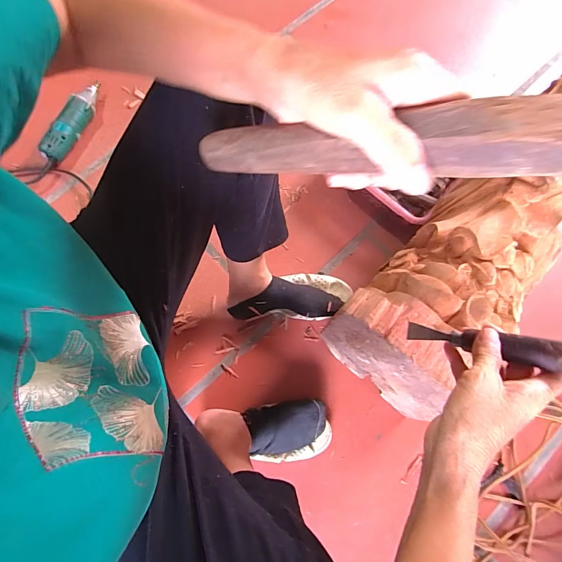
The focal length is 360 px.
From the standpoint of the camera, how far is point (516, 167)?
19.0cm

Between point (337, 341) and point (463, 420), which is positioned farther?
point (337, 341)

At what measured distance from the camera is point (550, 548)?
0.606m

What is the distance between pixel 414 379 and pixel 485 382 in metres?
0.171

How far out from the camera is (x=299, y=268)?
2.431 ft

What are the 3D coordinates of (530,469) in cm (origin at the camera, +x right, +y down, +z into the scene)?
(44.1, 33.4, 64.0)

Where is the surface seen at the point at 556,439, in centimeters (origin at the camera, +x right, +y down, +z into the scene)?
(50.2, 28.9, 66.1)

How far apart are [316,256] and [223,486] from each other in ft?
1.594

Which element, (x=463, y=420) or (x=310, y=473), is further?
(x=310, y=473)

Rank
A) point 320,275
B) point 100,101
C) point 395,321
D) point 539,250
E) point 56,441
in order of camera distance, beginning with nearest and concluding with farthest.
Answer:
point 56,441 < point 395,321 < point 539,250 < point 320,275 < point 100,101

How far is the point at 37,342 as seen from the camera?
0.792ft

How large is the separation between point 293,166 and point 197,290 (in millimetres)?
502

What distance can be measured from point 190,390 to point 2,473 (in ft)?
1.622

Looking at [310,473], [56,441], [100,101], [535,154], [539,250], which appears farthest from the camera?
[100,101]

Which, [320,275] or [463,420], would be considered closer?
[463,420]

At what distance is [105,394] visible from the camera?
280 mm

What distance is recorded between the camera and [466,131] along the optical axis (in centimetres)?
19.6

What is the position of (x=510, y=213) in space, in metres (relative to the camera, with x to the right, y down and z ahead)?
(0.323, -0.095, 0.514)

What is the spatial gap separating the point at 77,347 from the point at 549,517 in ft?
2.567

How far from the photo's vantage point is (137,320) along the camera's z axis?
33.6cm

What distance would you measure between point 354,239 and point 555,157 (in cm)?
58.4

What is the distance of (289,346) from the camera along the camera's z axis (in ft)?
2.287

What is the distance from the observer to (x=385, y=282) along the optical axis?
0.496 m
